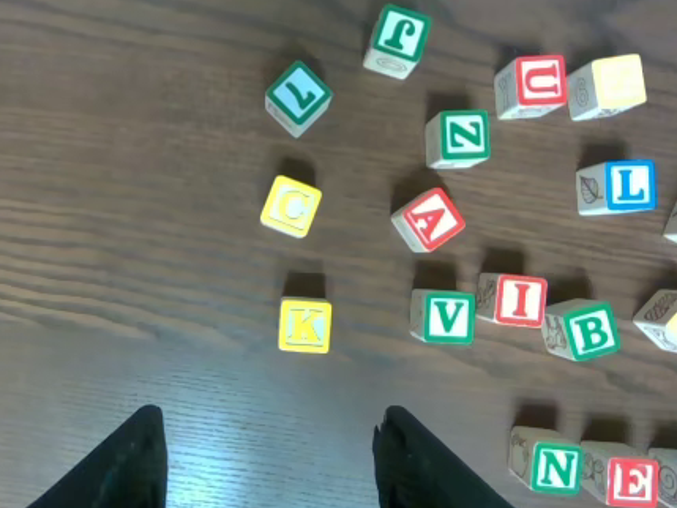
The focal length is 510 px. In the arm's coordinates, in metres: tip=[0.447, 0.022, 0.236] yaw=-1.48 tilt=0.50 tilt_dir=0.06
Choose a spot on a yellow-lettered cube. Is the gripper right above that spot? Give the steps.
Yellow-lettered cube: at (292, 199)
Spot straight below the gripper: (258, 323)
Offset right in the picture ≈ 0.020 m
Offset up in the picture ≈ 0.076 m
Picture right, in the arm's axes = (cos(yaw), sin(yaw)) = (cos(-1.48), sin(-1.48)) = (0.091, -0.996)
Picture up, in the arm's axes = (-sin(yaw), cos(yaw)) = (0.996, 0.091)
Move = offset right × picture right + offset up × picture up = 0.020 × (0.091, -0.996) + 0.076 × (0.996, 0.091) = (0.078, -0.013) m
New position = tip + move = (0.447, 0.022) + (0.078, -0.013) = (0.525, 0.009) m
Distance to move = √(0.078² + (-0.013)²) = 0.079 m
Lined up (within 0.02 m)? 0.079 ≥ 0.02, so no
